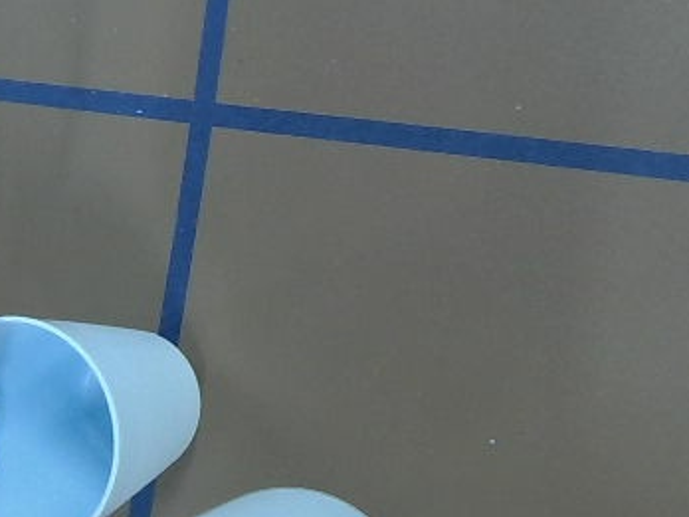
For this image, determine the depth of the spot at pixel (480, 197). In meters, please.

0.358 metres.

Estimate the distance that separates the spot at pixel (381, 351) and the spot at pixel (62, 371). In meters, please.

0.125 metres.

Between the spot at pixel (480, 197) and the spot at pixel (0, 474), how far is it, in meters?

0.204 metres.

